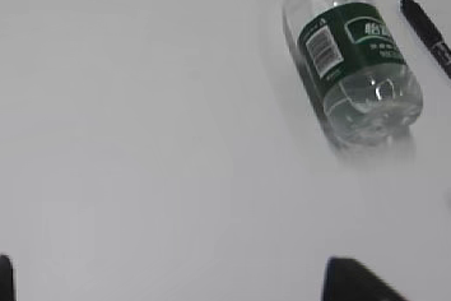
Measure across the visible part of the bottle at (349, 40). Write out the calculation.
Real size ≈ 7.2 cm
Edge pixels: (295, 64), (386, 25)
Size in the image = √((386 − 295)² + (64 − 25)²) = 99 px
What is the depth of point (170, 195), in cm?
40.1
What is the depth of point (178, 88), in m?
0.448
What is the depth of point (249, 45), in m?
0.473
